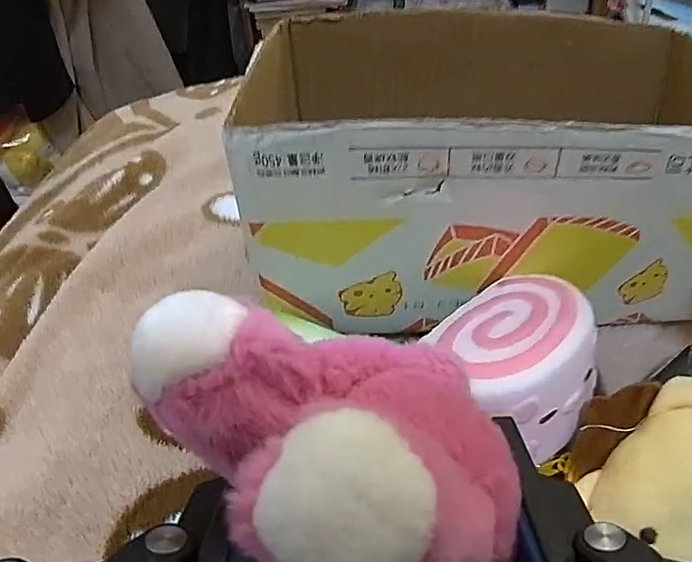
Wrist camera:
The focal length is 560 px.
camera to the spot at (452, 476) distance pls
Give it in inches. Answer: Roughly 2.7 in from the viewpoint.
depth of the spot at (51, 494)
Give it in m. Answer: That's 0.220 m.
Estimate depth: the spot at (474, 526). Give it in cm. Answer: 6.8 cm, roughly.
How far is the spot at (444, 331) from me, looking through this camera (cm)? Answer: Around 20.7 cm.
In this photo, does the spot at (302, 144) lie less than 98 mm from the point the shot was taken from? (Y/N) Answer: N
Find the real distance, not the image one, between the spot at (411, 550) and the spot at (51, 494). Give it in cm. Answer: approx 22.5 cm
